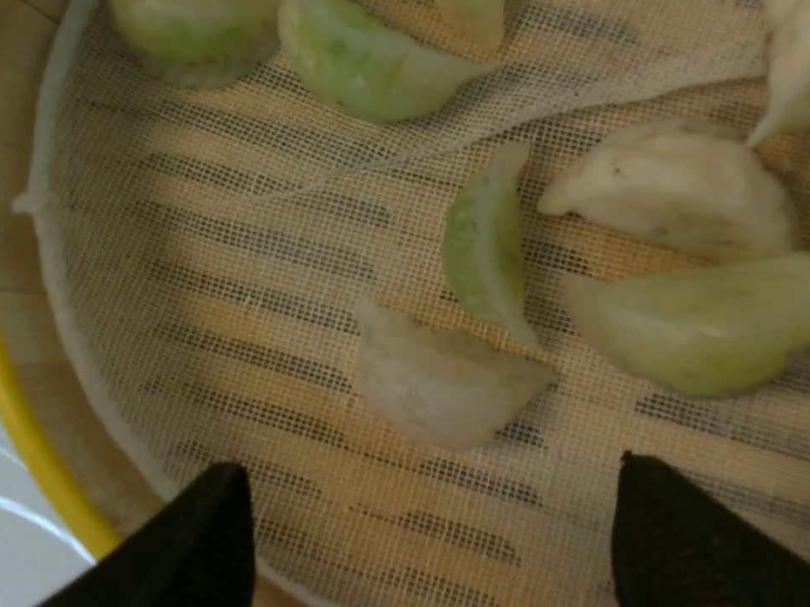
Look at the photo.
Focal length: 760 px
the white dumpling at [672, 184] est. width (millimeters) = 32
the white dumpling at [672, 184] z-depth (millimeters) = 173
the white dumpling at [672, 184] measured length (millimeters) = 47
